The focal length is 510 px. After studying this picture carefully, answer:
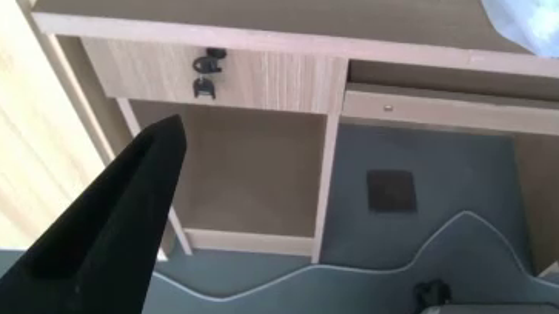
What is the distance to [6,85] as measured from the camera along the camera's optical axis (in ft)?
2.05

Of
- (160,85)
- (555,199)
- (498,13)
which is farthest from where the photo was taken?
(555,199)

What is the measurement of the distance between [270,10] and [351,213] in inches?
29.32

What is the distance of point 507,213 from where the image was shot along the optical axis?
1.18 meters

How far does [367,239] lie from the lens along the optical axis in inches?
45.41

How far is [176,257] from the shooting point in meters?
1.15

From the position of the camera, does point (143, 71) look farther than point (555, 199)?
No

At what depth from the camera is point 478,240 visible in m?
1.14

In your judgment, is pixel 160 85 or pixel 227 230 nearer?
pixel 160 85

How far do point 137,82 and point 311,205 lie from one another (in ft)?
1.83

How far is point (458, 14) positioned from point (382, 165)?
2.467 ft

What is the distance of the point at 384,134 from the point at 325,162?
1.941 feet

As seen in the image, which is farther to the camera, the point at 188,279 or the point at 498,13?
the point at 188,279

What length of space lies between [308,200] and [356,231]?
0.512ft

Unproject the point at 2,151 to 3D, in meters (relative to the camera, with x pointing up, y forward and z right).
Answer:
(0.008, 0.757, -0.394)

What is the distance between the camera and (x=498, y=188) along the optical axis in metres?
1.21

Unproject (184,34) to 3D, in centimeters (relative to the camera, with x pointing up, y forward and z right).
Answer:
(12.5, 52.3, -9.7)

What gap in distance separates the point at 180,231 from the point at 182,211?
4.0 cm

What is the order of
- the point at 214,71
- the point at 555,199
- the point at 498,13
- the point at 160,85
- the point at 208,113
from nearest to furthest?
the point at 498,13, the point at 214,71, the point at 160,85, the point at 555,199, the point at 208,113

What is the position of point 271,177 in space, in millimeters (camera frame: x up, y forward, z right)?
(-46, 1123, -16)

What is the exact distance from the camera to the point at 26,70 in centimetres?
59.8

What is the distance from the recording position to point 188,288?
1.11m

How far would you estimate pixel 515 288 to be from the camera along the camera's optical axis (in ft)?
3.55
